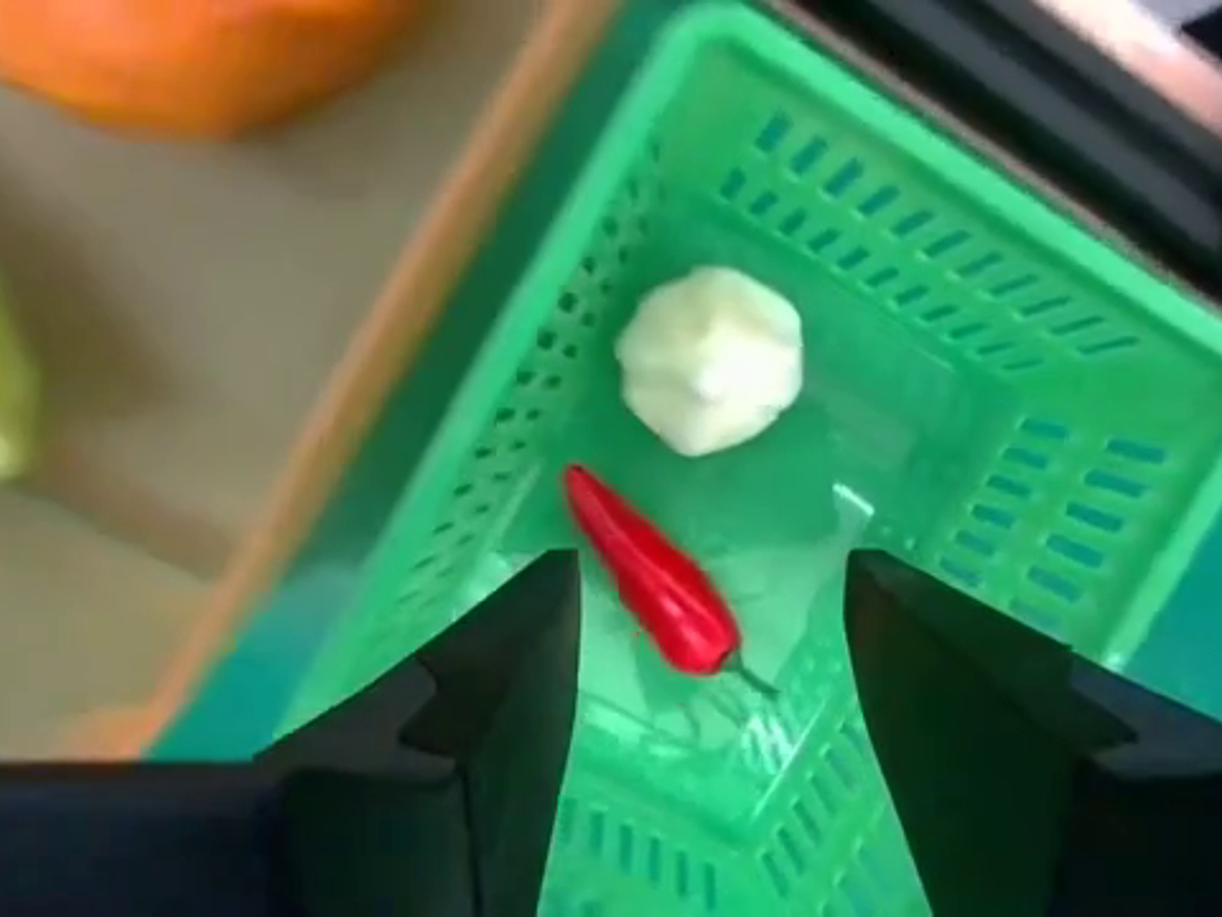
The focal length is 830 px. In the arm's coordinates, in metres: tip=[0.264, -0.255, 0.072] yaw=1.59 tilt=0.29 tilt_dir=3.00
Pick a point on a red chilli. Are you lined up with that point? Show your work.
Red chilli: pixel (658, 587)
Where the gripper would land: (687, 513)
Offset right in the image ~ -0.007 m
Offset up in the image ~ -0.013 m
Image right, in the arm's axes = (cos(yaw), sin(yaw)) = (cos(1.59), sin(1.59)) = (-0.019, 1.000)
Image up, in the arm's axes = (-sin(yaw), cos(yaw)) = (-1.000, -0.019)
Move = offset right * image right + offset up * image up = -0.007 * (-0.019, 1.000) + (-0.013) * (-1.000, -0.019) = (0.013, -0.007) m
New position = tip + move = (0.264, -0.255) + (0.013, -0.007) = (0.277, -0.262) m
Length of the move = sqrt(0.013**2 + (-0.007)**2) = 0.015 m
Lined up (within 0.02 m)? 0.015 < 0.02, so yes
